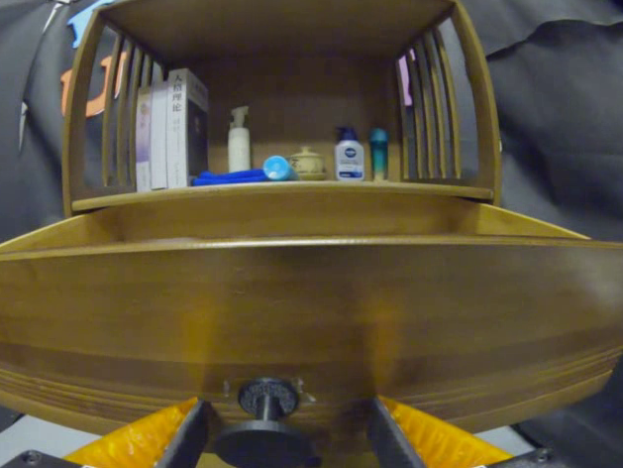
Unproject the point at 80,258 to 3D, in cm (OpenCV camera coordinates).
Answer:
(-9.7, 0.8, 10.9)

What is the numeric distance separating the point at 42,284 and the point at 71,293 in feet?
0.068

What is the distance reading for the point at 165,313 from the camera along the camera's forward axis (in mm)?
117

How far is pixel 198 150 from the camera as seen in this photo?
0.569 metres

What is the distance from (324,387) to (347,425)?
0.117ft

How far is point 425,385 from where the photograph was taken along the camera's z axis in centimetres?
13.4

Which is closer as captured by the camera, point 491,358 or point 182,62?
point 491,358

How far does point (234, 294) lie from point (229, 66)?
0.722 metres

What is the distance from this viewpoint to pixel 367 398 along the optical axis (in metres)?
0.133

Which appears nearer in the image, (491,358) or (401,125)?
(491,358)

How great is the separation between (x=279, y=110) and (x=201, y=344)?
649 millimetres

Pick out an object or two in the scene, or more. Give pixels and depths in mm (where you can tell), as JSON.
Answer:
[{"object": "small jar", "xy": [305, 163], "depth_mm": 602}, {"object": "white pump bottle", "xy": [239, 140], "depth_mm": 603}, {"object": "wooden drawer", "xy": [284, 313], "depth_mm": 121}, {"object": "white-and-blue bottle", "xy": [349, 155], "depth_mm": 630}, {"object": "black round knob", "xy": [266, 441]}, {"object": "countertop stand white boxes", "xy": [170, 130], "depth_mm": 470}]

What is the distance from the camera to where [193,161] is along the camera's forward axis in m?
0.536

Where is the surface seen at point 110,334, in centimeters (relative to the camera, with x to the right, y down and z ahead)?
(-9.2, 4.9, 11.7)

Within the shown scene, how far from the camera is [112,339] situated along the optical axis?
118 millimetres

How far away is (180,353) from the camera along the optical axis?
12.1 centimetres

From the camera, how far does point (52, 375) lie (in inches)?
4.71
